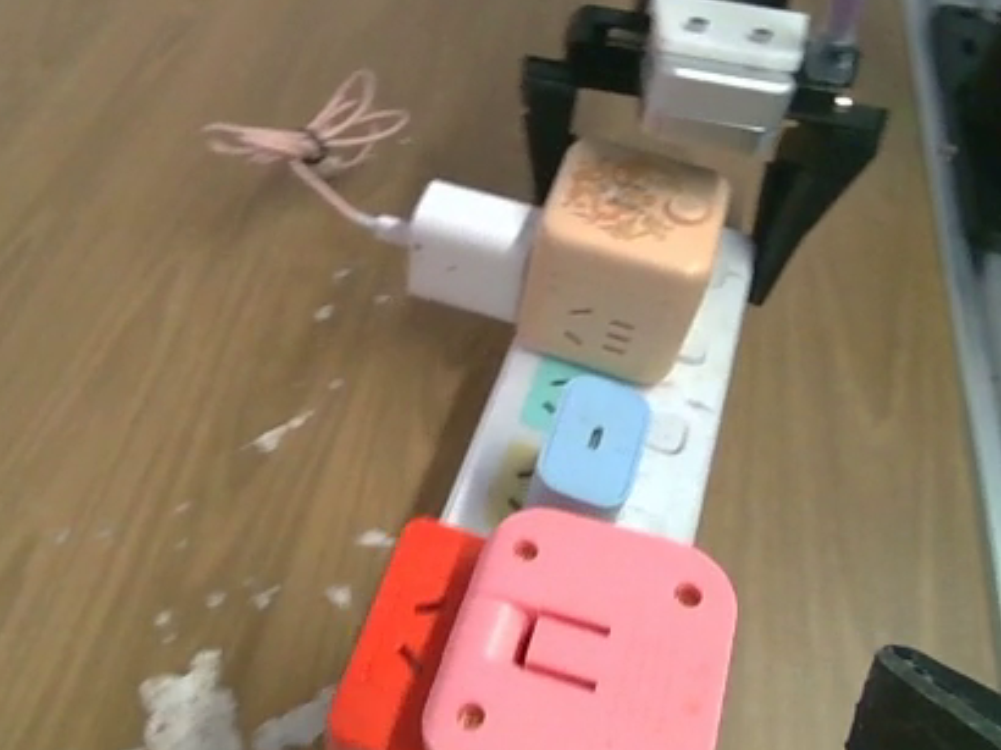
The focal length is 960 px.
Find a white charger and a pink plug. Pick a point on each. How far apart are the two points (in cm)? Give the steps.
White charger: at (462, 245), depth ≈ 33.3 cm
Pink plug: at (582, 685), depth ≈ 19.5 cm
Offset in the image plane ≈ 10.8 cm
Depth offset = 33.3 - 19.5 = 13.8 cm
Total distance = √(offset in the image plane² + depth offset²) = √(10.8² + 13.8²) = 17.5 cm
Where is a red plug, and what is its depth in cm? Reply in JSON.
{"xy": [386, 677], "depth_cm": 20.8}
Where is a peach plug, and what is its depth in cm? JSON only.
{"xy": [623, 265], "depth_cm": 30.1}
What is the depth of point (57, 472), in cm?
35.7
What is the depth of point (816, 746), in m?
0.293
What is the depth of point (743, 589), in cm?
32.6
